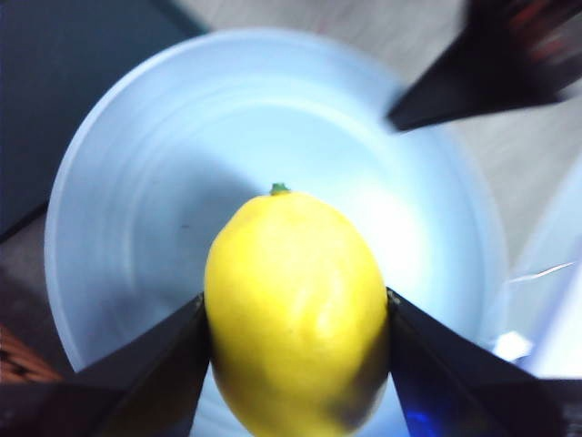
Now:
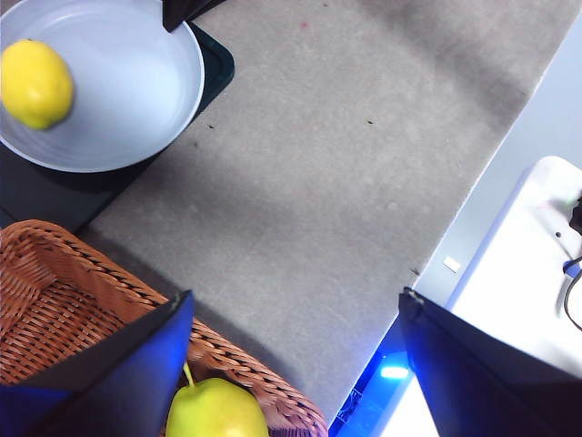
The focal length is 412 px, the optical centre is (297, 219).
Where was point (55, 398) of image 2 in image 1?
on the gripper
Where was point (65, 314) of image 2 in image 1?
out of view
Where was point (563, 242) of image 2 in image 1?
out of view
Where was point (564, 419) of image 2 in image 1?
on the gripper
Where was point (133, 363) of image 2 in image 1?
on the gripper
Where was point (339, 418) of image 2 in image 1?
out of view
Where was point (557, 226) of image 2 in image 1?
out of view
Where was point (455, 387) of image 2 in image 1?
on the gripper
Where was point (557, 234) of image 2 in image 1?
out of view
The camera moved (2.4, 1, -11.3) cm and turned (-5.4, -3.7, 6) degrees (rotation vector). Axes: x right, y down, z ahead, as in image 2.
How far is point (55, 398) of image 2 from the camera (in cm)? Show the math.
In image 1: it moves with the camera, so can't triangulate
Depth by eye ≈ 5.5 cm
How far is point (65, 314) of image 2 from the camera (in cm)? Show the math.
In image 1: out of view, so can't triangulate
Depth by eye ≈ 35.5 cm
